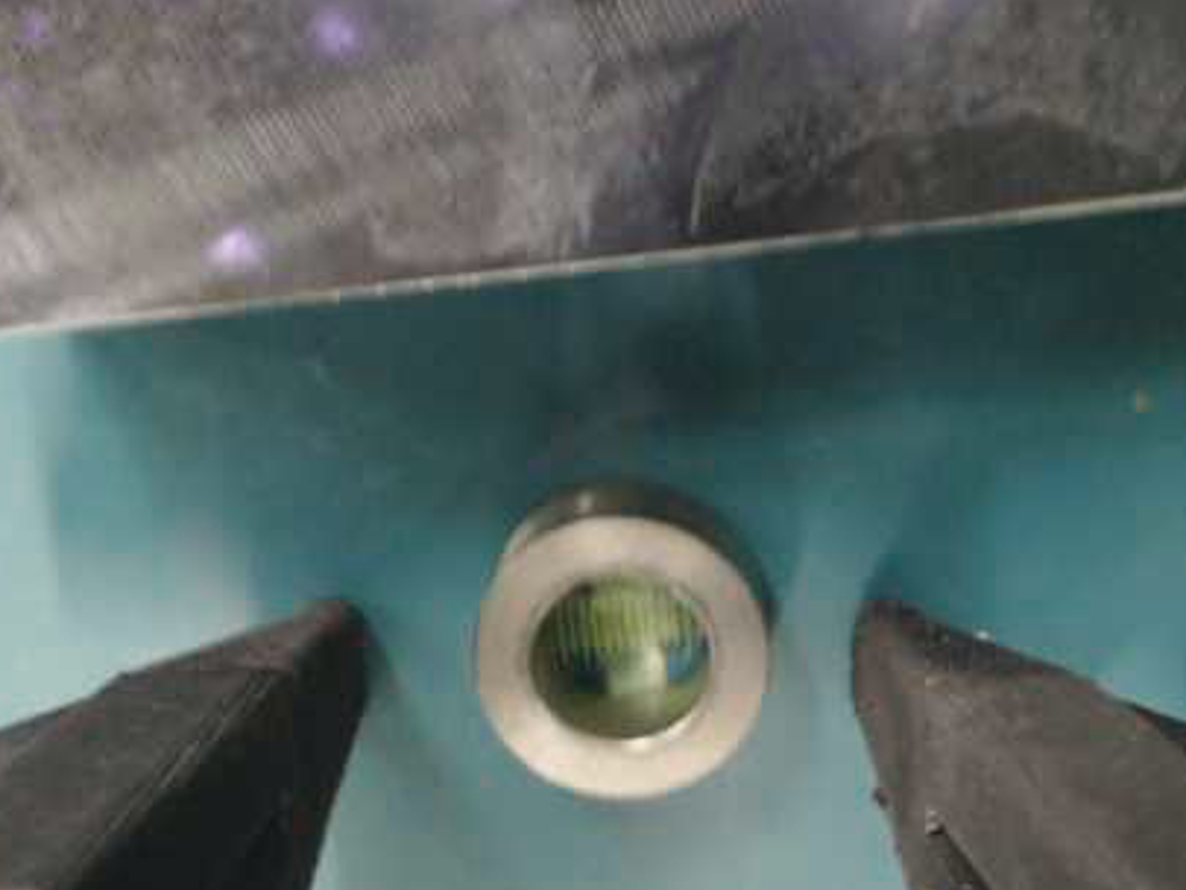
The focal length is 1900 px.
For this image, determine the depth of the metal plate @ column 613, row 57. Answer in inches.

Approximately 5.0 inches

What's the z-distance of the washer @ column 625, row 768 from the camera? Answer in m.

Approximately 0.161 meters

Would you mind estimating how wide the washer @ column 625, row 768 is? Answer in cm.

Approximately 2.4 centimeters

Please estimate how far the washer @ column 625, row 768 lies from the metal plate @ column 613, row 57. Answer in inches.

Approximately 2.4 inches

